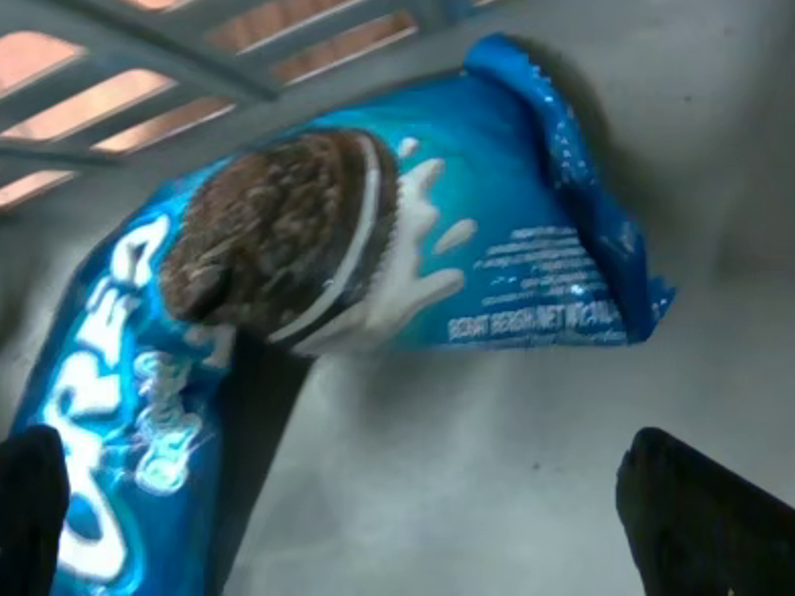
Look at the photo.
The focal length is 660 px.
**Along the gripper's pointing direction, how far is the fingertip plane from the blue packet located at [417, 228] in millimeters?**
20 millimetres

**Side offset from my fingertips to the blue packet located at [417, 228] in millimeters?**
right by 13 millimetres

